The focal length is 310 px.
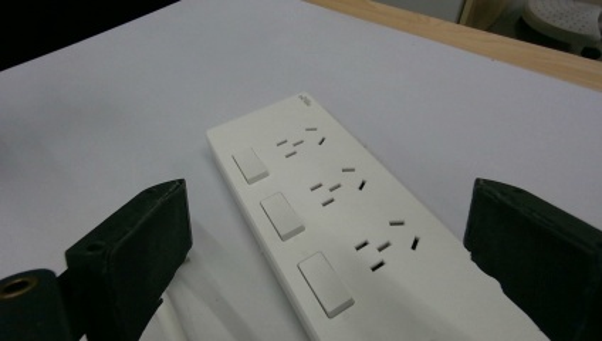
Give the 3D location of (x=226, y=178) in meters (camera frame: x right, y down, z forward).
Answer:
(-0.048, 0.005, 0.200)

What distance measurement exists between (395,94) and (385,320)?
0.20 meters

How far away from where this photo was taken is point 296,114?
0.738 feet

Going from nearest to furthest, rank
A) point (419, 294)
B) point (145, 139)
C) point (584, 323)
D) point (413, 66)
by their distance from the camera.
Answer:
1. point (584, 323)
2. point (419, 294)
3. point (145, 139)
4. point (413, 66)

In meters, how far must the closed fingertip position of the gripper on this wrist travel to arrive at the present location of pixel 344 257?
0.05

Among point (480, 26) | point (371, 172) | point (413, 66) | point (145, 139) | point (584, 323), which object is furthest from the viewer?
point (480, 26)

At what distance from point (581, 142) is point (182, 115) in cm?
31.3

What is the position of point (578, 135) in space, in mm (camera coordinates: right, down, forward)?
(206, -26, 227)

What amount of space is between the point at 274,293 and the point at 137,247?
0.369 ft

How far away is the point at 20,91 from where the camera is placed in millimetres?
315

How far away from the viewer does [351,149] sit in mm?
198

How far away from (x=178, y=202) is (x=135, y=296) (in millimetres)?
28

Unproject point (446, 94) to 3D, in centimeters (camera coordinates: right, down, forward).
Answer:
(12.7, -6.6, 26.8)

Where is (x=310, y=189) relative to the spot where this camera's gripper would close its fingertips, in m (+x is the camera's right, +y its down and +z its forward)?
(-0.003, 0.005, 0.068)

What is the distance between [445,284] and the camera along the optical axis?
0.14 meters

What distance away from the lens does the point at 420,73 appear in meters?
0.29

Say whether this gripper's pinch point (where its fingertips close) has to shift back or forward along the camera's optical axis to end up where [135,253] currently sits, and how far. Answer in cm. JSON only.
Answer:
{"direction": "back", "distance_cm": 4.5}

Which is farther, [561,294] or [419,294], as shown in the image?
[419,294]

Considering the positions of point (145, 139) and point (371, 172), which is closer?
point (371, 172)

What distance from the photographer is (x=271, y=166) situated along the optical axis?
7.59 inches

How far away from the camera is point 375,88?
11.01 inches

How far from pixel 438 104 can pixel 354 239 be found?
0.16m

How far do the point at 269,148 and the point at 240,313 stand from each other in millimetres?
100

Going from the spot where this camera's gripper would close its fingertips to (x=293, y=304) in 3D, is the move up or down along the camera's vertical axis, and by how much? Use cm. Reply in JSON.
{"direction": "down", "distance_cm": 5.7}

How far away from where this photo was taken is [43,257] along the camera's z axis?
189 millimetres

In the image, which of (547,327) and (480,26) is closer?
(547,327)

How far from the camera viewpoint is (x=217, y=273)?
6.94 inches
